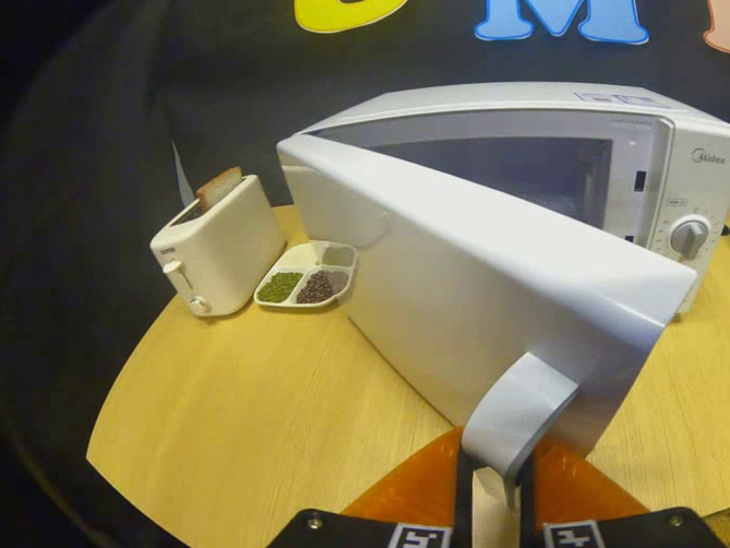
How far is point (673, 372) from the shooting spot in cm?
23.6

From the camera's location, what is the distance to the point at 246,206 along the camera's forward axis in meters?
0.59

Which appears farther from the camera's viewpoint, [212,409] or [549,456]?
[212,409]

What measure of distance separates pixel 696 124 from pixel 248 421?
1.821 ft

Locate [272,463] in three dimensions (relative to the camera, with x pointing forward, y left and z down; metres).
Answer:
(0.321, 0.118, 0.217)

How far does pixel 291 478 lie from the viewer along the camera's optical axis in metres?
0.30

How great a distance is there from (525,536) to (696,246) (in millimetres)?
312

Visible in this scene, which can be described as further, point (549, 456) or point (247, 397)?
point (247, 397)

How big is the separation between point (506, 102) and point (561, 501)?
0.31 meters

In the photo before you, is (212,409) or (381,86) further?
(381,86)

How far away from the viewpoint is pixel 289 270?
0.61 metres

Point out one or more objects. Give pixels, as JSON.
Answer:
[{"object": "half-open microwave door", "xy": [487, 289]}]

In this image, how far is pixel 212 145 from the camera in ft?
2.93

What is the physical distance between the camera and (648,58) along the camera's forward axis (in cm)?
40.5

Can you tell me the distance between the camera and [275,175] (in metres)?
0.89

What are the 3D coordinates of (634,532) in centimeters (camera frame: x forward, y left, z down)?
(4.1, -5.1, 6.7)

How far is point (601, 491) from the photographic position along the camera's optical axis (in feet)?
0.21

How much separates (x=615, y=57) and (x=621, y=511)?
0.78 meters
